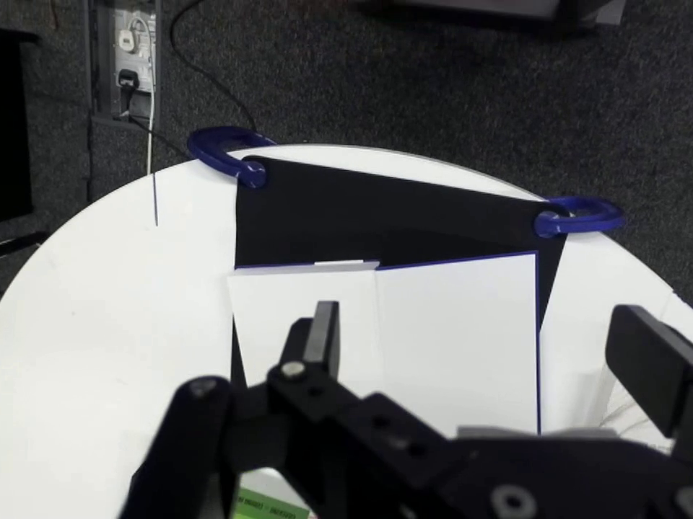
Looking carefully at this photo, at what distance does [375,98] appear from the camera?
1.217 metres

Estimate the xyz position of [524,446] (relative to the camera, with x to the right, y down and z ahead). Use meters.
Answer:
(0.031, 0.032, 0.083)

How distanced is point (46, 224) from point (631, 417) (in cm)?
162.0

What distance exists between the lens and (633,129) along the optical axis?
1.111 meters

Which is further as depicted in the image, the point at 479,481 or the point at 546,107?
the point at 546,107

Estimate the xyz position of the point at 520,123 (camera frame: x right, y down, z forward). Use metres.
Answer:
(0.418, -0.326, 1.162)

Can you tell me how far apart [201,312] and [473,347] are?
0.345 m

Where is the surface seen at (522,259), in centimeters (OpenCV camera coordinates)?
(19.2, 0.0, 52.8)

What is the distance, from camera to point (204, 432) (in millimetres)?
95

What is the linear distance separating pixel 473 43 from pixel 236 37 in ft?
1.902

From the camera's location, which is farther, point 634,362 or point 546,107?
point 546,107

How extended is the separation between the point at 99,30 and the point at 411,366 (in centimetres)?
128.3

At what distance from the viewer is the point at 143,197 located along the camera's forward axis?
2.023 ft

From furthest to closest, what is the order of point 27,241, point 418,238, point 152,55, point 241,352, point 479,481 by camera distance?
point 27,241 > point 152,55 > point 241,352 > point 418,238 > point 479,481

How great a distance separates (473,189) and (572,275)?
0.146 meters

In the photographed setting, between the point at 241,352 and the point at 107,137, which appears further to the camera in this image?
the point at 107,137

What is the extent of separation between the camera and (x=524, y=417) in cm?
58.4

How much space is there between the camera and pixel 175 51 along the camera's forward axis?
4.238ft

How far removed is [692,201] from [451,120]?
0.604 meters

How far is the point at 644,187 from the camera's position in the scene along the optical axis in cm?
114.4

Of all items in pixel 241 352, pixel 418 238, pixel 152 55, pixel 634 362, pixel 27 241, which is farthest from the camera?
pixel 27 241

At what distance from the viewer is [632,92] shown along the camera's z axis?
1088 millimetres

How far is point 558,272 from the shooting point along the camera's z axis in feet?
1.747
